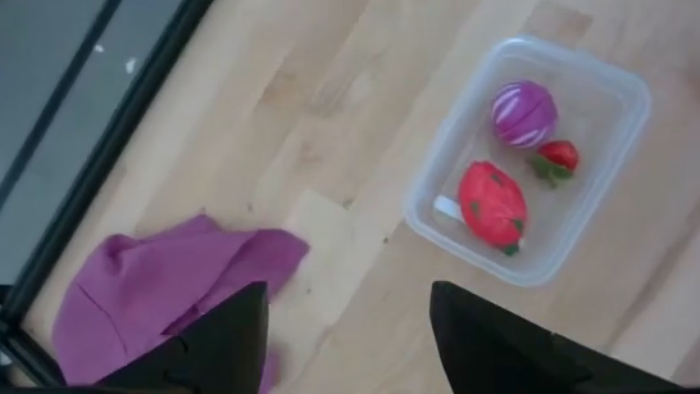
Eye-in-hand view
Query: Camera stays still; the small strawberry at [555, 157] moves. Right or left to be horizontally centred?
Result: Left
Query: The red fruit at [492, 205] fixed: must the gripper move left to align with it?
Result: Nope
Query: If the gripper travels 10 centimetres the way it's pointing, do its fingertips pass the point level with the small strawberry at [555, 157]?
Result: Nope
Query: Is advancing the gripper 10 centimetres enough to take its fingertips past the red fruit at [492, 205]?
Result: Nope
